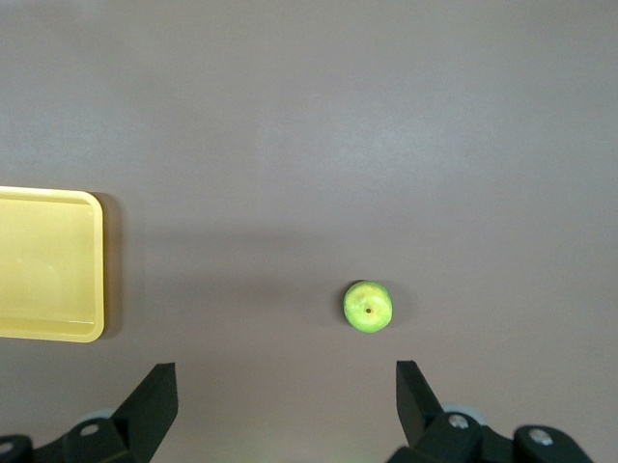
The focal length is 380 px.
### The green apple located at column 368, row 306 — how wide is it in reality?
75 millimeters

